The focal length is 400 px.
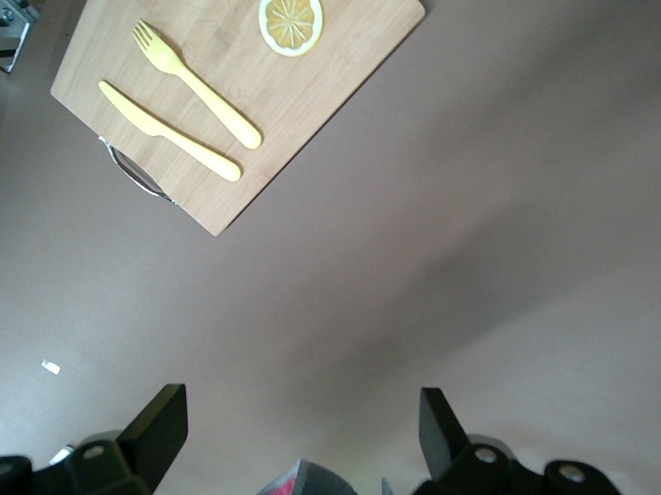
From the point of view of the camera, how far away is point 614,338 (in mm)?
462

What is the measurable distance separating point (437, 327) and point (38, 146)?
21.40 inches

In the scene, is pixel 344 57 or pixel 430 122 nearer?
pixel 344 57

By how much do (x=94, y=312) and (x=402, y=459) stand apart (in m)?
0.55

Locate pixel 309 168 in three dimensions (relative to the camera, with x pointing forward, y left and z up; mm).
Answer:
(436, 26, 88)

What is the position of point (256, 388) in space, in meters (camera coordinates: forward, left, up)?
(0.637, 0.122, -0.223)

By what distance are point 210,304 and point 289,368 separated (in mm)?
152

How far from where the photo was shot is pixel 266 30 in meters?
0.36

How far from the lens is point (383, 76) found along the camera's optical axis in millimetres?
375

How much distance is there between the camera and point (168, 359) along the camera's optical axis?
0.65 metres

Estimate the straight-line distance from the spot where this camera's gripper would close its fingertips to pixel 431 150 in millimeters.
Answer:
305

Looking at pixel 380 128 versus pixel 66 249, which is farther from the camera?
pixel 66 249

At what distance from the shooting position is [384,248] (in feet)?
1.53

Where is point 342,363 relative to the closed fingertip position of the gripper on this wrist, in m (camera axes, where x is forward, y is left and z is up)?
(0.407, -0.024, -0.104)

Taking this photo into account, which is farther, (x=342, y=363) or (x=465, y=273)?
(x=342, y=363)

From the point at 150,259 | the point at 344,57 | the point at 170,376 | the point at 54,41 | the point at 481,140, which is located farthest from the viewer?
the point at 170,376

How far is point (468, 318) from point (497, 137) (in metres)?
0.22

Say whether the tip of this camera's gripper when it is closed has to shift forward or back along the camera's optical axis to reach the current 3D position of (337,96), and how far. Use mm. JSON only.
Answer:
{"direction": "forward", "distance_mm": 214}

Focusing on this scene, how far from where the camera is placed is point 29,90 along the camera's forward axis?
1.478 ft

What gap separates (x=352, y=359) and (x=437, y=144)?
0.32 m

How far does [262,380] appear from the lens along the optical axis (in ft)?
2.04

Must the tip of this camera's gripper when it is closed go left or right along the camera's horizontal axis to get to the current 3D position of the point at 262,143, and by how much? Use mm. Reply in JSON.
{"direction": "left", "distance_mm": 62}

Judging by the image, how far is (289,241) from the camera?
48.6cm

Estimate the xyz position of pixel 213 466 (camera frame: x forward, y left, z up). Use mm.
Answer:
(790, 239, -435)

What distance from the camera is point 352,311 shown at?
52.1cm

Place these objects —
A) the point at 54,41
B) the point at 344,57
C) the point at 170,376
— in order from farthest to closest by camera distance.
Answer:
1. the point at 170,376
2. the point at 54,41
3. the point at 344,57

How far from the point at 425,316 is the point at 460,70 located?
0.28m
